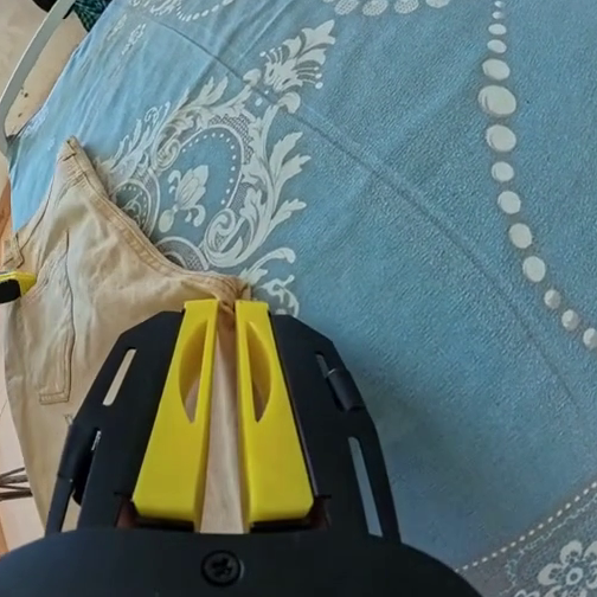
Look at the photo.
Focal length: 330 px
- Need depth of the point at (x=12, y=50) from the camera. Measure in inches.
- 57.8 in or so.
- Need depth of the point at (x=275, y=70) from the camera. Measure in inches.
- 8.6 in or so.
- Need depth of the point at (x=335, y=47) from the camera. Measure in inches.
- 7.8 in or so.
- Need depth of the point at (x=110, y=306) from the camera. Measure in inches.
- 9.0 in or so.
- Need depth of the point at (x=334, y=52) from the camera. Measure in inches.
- 7.8 in or so.
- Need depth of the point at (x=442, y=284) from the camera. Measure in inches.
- 6.0 in or so.
